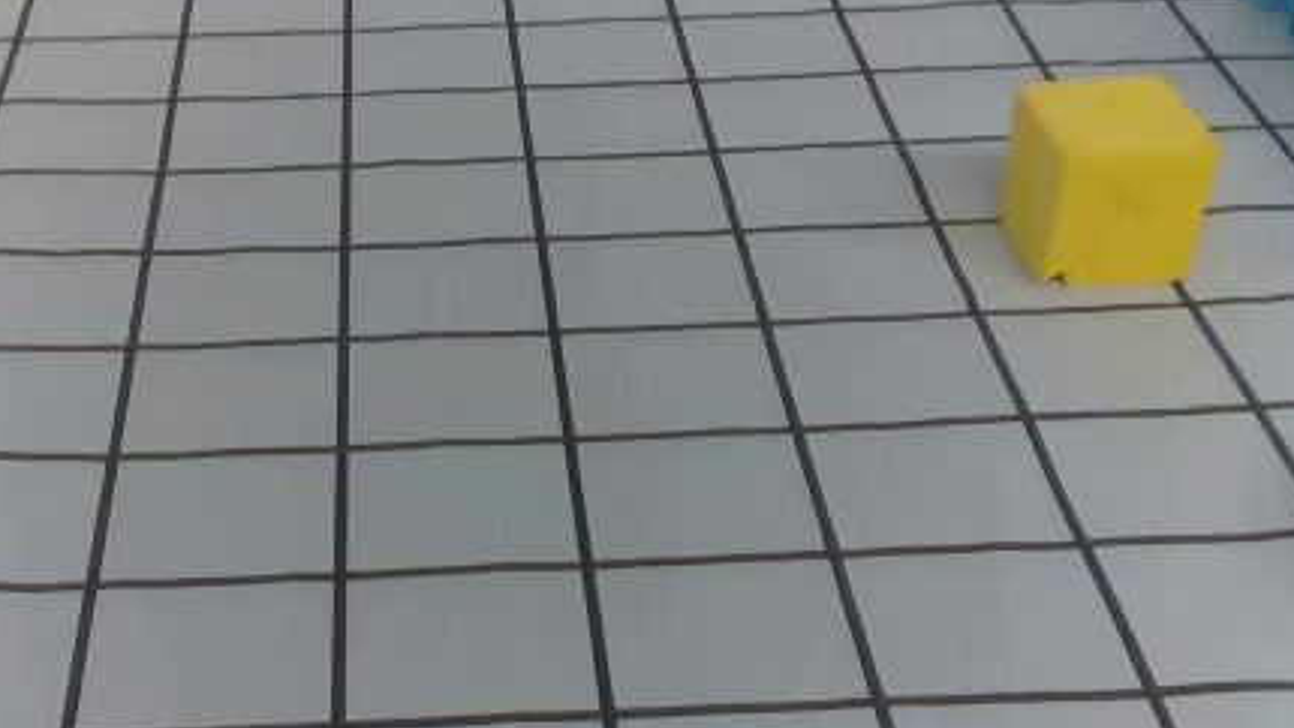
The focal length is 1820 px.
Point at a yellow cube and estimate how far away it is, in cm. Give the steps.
Pixel: (1111, 178)
Opposite edges: (1000, 182), (1211, 182)
Apparent size = 1211 - 1000 = 211 px
Actual size ≈ 5.2 cm
Depth = focal length × actual size / apparent size = 1820 × 5.2 / 211 = 44.9 cm
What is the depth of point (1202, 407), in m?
0.43
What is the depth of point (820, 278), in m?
0.47
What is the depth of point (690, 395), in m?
0.43
